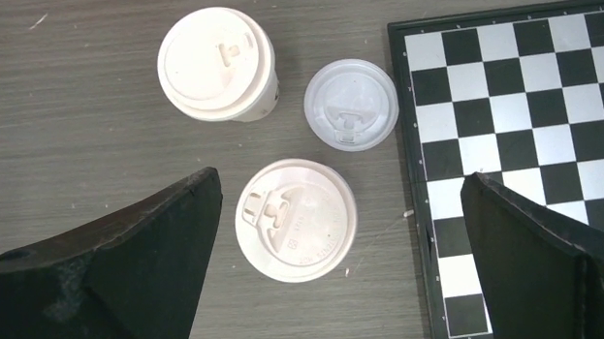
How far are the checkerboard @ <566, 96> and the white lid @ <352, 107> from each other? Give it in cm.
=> about 20.7 centimeters
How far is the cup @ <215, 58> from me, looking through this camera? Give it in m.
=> about 0.316 meters
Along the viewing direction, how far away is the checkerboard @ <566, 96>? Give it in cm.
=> about 40.2 centimeters
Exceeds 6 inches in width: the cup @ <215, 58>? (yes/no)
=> no
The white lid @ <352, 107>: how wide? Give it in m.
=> about 0.091 meters
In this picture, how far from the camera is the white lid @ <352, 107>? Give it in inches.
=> about 16.5 inches
